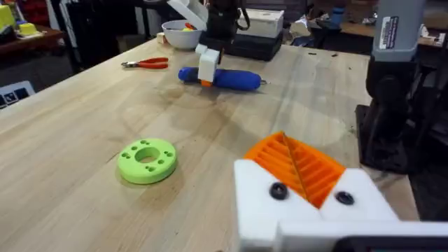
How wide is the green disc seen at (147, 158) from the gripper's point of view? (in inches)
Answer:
3.4
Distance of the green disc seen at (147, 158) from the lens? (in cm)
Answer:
41.2
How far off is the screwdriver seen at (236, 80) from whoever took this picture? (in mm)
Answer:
599
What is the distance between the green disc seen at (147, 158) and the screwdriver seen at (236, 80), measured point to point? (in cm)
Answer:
29.3
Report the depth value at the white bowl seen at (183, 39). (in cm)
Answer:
81.6
